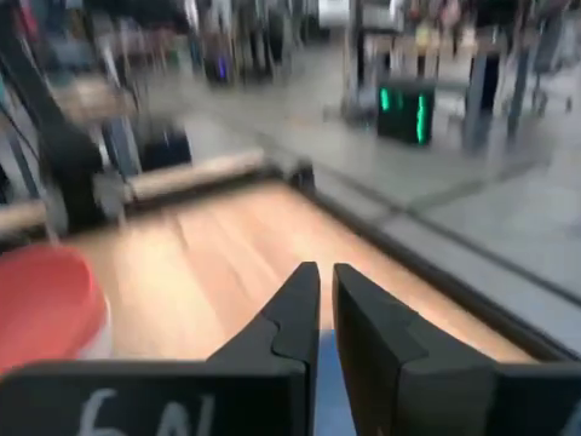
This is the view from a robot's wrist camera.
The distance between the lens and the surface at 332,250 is 0.57 m.
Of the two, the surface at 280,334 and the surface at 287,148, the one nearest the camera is the surface at 280,334.
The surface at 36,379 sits 0.03 m from the camera.
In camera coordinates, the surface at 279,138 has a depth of 3.81 m.
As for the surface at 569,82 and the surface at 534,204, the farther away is the surface at 569,82.
